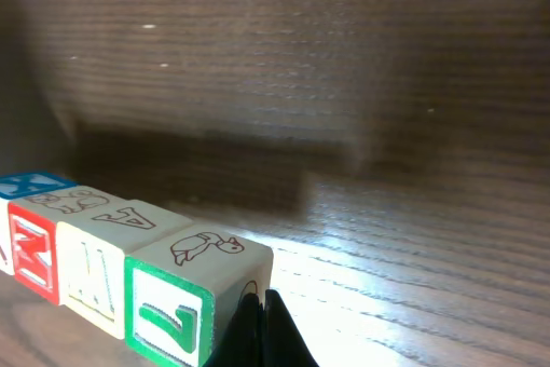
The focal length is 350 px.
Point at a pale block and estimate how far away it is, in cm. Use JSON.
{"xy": [195, 270], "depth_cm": 8.6}
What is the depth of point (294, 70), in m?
0.132
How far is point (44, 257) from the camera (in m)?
0.108
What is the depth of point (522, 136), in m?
0.111
